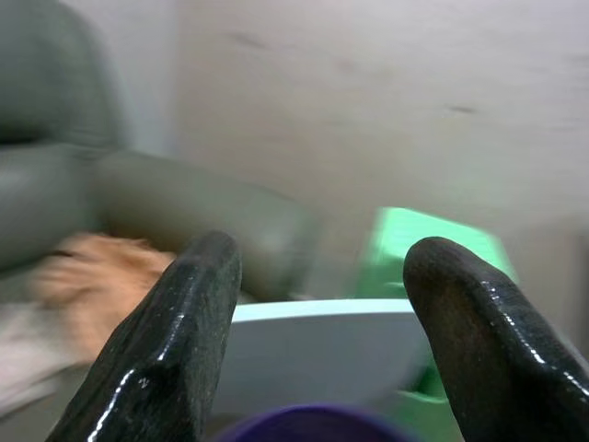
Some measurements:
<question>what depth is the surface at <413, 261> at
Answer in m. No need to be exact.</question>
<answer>0.10 metres.</answer>
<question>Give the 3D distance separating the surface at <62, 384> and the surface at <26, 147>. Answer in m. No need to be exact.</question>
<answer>0.53 metres.</answer>
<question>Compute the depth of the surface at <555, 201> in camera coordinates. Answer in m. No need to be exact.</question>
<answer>0.87 metres.</answer>
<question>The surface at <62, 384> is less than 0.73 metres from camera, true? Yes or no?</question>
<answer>Yes.</answer>
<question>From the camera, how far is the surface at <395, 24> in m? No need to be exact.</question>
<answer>0.93 metres.</answer>
